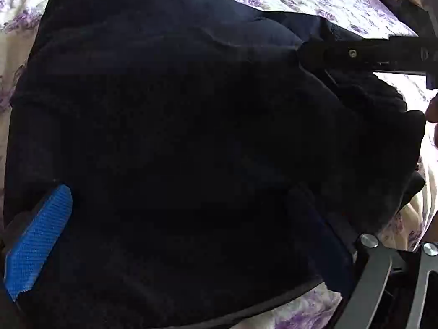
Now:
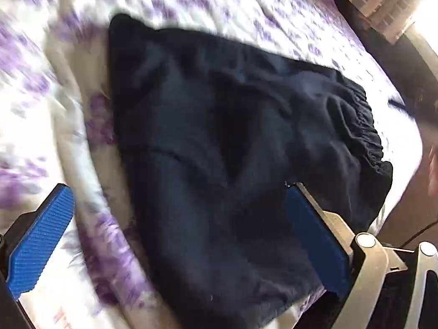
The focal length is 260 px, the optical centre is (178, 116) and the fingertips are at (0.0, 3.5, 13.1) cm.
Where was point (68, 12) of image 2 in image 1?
[21, 10]
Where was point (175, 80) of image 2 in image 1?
[89, 32]
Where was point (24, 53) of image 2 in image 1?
out of view
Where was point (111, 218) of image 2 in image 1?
out of view
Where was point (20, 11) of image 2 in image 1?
out of view
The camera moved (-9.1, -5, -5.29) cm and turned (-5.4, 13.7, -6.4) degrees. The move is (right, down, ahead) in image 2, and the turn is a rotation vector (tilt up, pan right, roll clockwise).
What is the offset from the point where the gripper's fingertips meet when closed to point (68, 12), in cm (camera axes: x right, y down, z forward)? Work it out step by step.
In image 1: (21, 10)
Lens distortion: too large to triangulate
Depth ≈ 21.6 cm
Right of the camera ≈ -10.4 cm
Down from the camera ≈ -9.8 cm
Offset = (right, down, depth) - fingertips = (-10.4, -9.8, 21.6) - (0.0, 3.5, 13.1) = (-10.4, -13.3, 8.5) cm
Between the fingers? no
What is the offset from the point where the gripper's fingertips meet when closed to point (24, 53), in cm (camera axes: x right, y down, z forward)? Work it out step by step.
In image 1: out of view, so can't triangulate
Depth ≈ 16.4 cm
Right of the camera ≈ -11.4 cm
Down from the camera ≈ -4.6 cm
Offset = (right, down, depth) - fingertips = (-11.4, -4.6, 16.4) - (0.0, 3.5, 13.1) = (-11.4, -8.1, 3.3) cm
Between the fingers? no
